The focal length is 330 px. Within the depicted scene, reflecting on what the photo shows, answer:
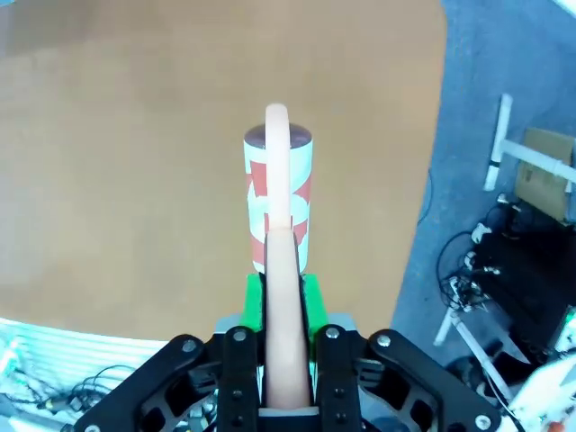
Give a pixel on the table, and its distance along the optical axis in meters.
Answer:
(127, 145), 0.394 meters

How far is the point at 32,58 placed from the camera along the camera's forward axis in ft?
1.053

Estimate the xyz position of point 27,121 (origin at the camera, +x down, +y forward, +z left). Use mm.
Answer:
(-150, 356, 387)

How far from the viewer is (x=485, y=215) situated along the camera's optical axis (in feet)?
4.846

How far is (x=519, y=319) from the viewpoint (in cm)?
112.7

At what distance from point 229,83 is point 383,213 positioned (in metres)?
0.284

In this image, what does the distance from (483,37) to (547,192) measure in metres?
0.772

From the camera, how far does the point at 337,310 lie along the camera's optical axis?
531mm

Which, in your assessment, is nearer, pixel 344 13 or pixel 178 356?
pixel 178 356

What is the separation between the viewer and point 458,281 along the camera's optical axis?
5.286ft

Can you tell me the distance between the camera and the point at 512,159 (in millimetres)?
1373

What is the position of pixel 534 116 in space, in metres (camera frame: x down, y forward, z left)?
(-0.546, 1.287, -1.269)

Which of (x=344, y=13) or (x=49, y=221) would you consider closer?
(x=344, y=13)

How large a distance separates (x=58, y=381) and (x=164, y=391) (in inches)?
35.79

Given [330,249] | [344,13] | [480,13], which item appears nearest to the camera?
[344,13]

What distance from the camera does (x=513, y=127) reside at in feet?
4.281

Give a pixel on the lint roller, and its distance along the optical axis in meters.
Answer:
(277, 193), 0.165 meters

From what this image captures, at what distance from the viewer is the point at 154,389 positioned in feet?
0.275

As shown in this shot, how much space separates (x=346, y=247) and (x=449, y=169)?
3.679 ft
